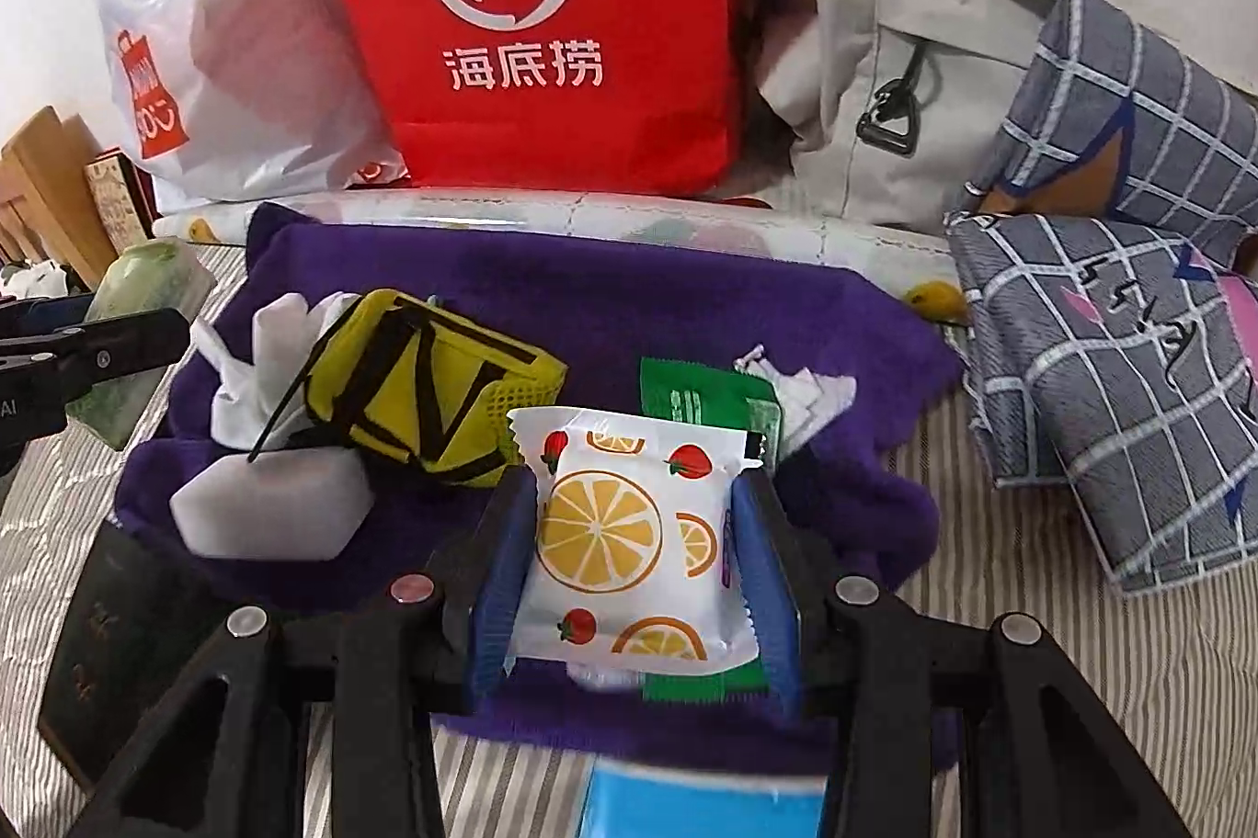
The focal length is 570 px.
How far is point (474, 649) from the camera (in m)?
0.066
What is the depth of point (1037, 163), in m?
0.209
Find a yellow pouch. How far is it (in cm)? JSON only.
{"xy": [431, 390], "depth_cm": 22.5}
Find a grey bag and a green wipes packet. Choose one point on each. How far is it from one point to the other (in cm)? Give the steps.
Grey bag: pixel (900, 73), depth ≈ 24.4 cm
Green wipes packet: pixel (698, 399), depth ≈ 20.6 cm
Offset across the image ≈ 19.4 cm
Depth offset = 24.4 - 20.6 = 3.8 cm
Distance = √(offset across the image² + depth offset²) = √(19.4² + 3.8²) = 19.8 cm
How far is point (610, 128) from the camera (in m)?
0.304
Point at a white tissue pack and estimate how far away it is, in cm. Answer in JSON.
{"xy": [270, 509], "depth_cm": 17.3}
